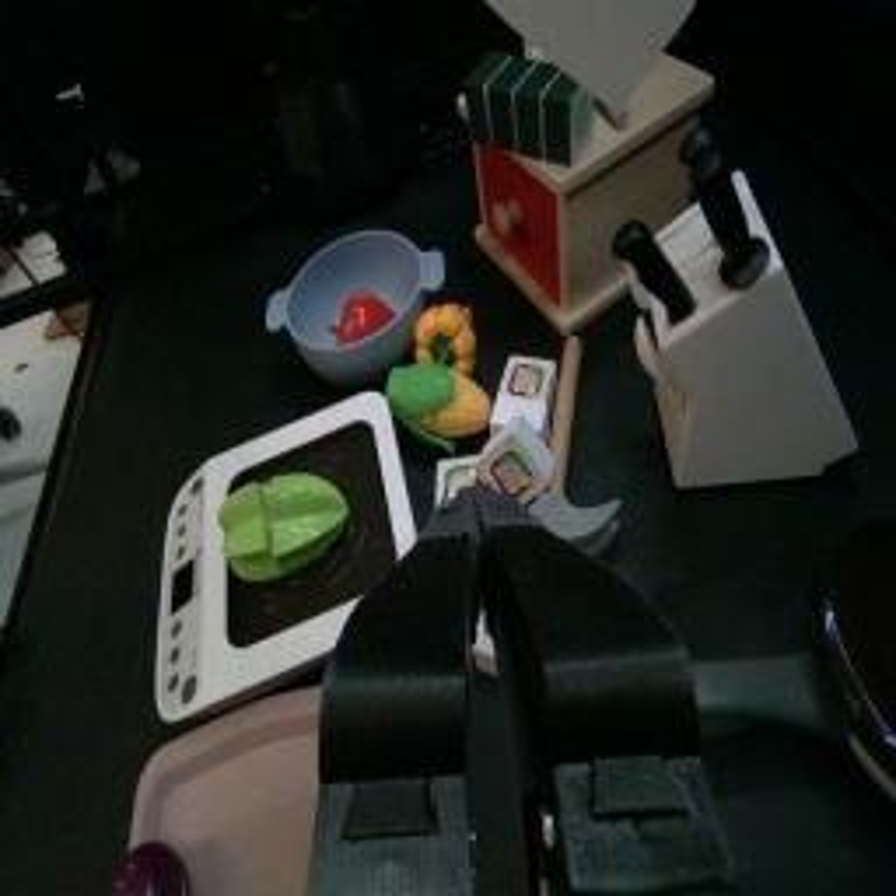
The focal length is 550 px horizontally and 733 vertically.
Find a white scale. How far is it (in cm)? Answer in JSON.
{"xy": [222, 638], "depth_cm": 34.6}
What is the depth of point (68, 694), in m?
0.393
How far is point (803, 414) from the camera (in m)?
0.333
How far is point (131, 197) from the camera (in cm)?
86.3
